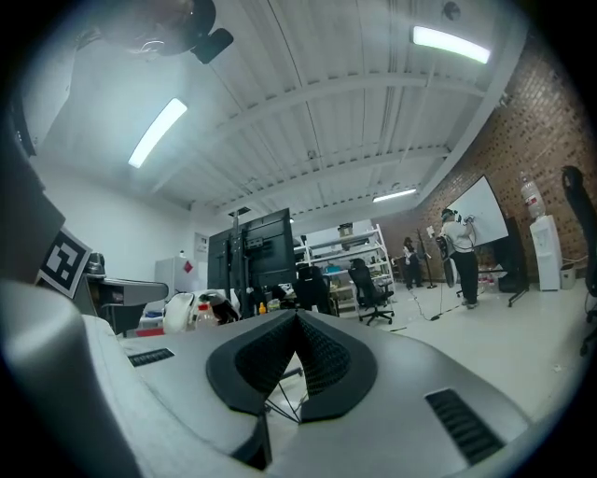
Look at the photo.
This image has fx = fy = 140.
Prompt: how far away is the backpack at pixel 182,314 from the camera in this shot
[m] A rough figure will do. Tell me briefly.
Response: About 0.6 m.

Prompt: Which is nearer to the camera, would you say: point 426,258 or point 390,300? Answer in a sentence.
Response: That would be point 390,300.

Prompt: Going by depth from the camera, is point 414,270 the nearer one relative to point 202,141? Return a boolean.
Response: False

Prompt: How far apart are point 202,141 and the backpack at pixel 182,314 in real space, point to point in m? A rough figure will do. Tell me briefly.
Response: approx 2.2 m

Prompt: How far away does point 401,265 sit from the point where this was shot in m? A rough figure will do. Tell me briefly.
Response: About 4.1 m from the camera.

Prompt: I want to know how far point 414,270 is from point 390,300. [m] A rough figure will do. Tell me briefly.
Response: ~1.9 m

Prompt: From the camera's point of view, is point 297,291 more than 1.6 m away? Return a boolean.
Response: True

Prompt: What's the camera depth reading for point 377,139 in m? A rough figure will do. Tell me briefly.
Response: 2.1 m from the camera.

